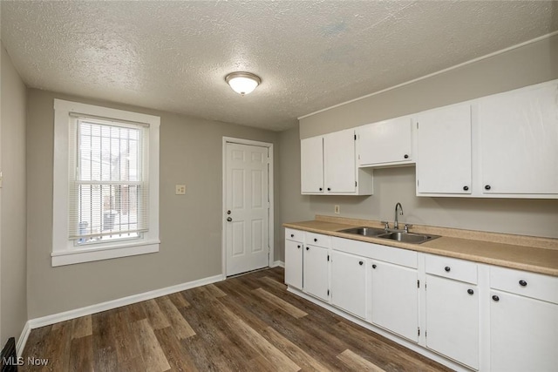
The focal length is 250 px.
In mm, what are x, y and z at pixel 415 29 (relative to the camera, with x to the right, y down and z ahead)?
(899, -1034, 1660)

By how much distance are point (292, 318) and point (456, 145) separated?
2238 mm

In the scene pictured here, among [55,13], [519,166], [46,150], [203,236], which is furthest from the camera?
[203,236]

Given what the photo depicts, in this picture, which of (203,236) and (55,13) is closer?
(55,13)

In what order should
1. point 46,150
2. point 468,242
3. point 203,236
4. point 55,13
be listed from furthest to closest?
point 203,236, point 46,150, point 468,242, point 55,13

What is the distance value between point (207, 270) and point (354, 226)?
2167 mm

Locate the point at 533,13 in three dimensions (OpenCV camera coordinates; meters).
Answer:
(1.55, -1.05, 1.53)

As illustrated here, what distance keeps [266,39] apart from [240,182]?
8.31ft

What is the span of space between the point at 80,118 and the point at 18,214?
1.15 metres

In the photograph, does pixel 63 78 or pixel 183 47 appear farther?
pixel 63 78

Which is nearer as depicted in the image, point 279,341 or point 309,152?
point 279,341

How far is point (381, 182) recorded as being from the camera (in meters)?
2.90

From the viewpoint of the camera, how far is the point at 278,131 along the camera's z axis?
4512 mm

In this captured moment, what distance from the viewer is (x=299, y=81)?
2434 mm

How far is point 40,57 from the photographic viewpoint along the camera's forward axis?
196 centimetres

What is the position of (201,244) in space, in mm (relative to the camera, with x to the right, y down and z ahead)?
(-1105, 837, 3609)

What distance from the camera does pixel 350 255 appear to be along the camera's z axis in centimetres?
255

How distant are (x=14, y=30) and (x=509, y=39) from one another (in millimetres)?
3364

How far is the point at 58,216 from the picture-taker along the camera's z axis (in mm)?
2615

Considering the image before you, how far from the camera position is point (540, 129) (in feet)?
5.57

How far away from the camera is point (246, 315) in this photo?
270 cm

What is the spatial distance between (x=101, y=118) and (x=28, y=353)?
7.52ft

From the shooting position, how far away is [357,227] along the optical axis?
118 inches
